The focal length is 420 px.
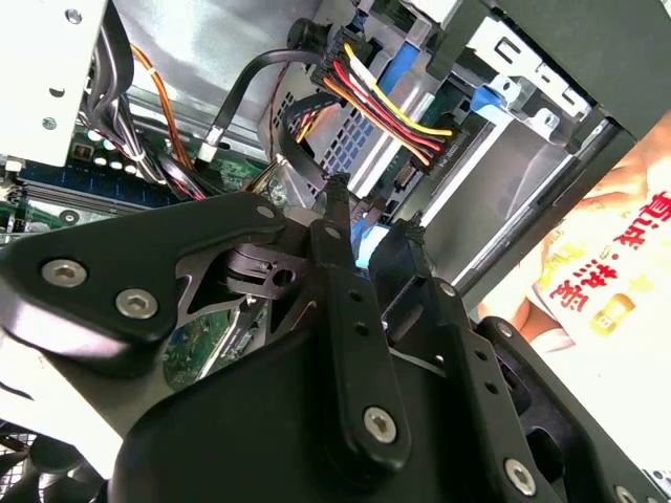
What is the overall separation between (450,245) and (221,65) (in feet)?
0.626

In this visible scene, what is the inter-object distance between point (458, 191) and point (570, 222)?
54.0 centimetres

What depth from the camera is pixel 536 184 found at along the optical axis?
211 millimetres

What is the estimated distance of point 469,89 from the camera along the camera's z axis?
17.8 cm

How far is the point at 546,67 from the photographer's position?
15.4 cm

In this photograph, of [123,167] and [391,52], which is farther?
[123,167]

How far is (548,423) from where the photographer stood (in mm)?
96

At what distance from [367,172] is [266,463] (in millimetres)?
152

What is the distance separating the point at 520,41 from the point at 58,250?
0.151 metres

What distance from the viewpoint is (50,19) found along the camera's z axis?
0.099m

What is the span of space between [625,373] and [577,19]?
0.681 meters

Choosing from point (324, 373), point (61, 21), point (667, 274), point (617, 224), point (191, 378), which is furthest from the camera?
point (617, 224)

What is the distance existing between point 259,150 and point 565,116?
209mm

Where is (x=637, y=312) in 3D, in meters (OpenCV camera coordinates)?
(0.481, 0.100, 0.650)

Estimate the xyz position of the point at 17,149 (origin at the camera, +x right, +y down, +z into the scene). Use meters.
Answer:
(-0.089, -0.028, 0.115)

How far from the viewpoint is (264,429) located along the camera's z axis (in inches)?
2.43

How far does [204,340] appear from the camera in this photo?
0.345m

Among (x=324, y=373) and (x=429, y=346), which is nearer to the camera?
(x=324, y=373)

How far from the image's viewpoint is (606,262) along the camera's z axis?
27.42 inches

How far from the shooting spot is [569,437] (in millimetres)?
91

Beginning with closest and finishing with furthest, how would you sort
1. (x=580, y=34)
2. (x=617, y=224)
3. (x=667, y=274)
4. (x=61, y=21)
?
(x=61, y=21) < (x=580, y=34) < (x=667, y=274) < (x=617, y=224)

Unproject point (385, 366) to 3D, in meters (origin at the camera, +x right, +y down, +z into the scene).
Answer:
(0.009, 0.021, 0.075)
